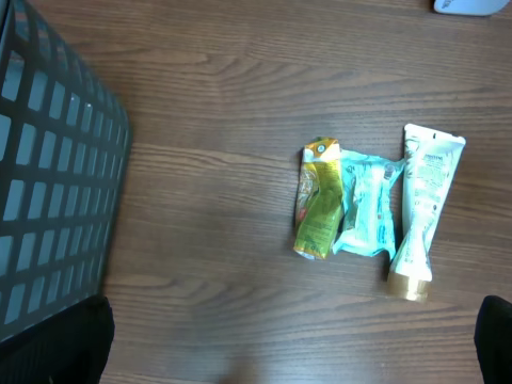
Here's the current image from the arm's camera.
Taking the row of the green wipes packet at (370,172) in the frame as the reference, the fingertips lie below it.
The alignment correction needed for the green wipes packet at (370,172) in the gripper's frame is 9.5 centimeters right and 8.3 centimeters down.
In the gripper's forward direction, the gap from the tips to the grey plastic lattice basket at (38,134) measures 15.2 centimeters.
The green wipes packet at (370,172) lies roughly 32.7 centimeters from the fingertips.
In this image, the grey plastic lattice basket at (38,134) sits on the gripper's left.
